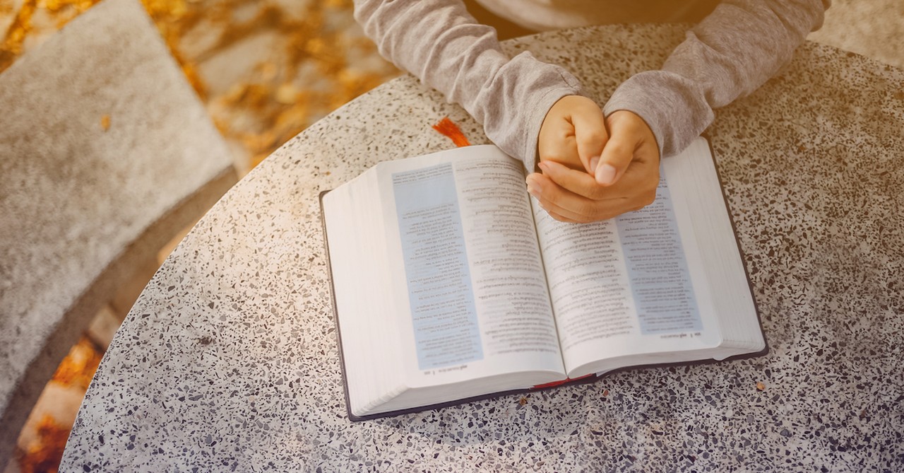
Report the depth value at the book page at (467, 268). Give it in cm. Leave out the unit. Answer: 49.1
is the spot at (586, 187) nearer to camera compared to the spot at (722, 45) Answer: Yes
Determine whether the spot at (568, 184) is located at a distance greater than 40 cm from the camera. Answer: Yes
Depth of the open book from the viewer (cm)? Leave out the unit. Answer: 48.7
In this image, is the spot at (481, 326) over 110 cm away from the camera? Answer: No
